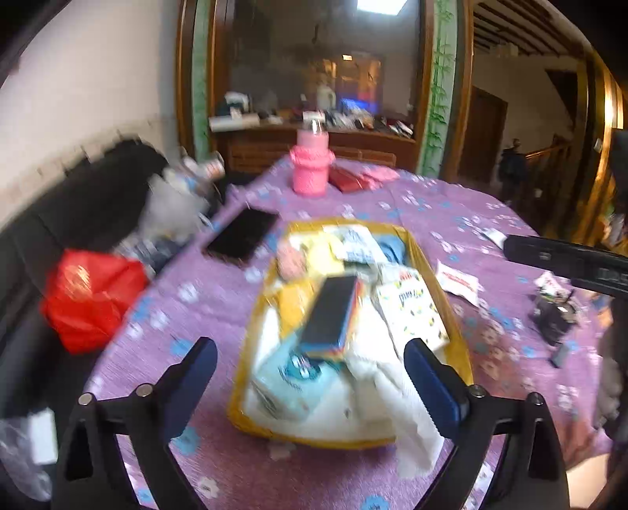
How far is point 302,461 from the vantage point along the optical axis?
13.6 cm

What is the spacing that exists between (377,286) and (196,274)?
0.752 ft

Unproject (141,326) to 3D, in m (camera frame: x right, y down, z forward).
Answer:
(-0.191, 0.063, 0.219)

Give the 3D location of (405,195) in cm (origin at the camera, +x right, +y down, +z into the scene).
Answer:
(25.4, -20.1, 58.9)

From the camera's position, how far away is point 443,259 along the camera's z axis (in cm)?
36.1

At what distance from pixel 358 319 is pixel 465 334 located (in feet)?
0.533

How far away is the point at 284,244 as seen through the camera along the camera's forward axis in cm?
27.8

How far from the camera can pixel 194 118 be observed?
1266 mm

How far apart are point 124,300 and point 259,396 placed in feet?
2.146

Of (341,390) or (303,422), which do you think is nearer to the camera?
(303,422)

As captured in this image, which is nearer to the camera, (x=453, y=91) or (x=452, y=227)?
(x=452, y=227)

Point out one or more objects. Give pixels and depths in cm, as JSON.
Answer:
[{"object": "yellow tray", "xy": [461, 355], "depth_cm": 17.3}, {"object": "dark phone", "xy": [241, 237], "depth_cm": 35.9}]

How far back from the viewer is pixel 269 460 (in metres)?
0.135

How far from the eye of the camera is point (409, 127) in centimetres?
111.7

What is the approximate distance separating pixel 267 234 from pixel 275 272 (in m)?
0.120

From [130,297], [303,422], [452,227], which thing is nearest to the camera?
[303,422]

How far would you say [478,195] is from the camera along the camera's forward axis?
692 mm

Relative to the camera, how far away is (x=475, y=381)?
190 mm
